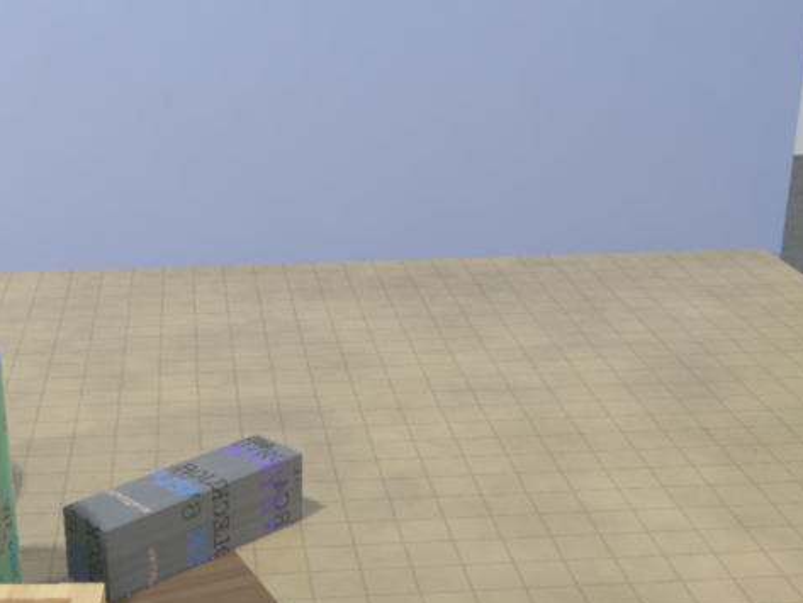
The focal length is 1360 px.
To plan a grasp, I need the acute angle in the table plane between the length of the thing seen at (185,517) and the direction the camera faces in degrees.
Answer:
42 degrees
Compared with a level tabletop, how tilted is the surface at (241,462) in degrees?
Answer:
0 degrees
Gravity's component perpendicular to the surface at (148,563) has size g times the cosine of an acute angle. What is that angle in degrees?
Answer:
90 degrees
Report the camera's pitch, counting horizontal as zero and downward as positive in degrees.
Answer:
18 degrees
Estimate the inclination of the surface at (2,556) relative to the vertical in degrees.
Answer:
0 degrees
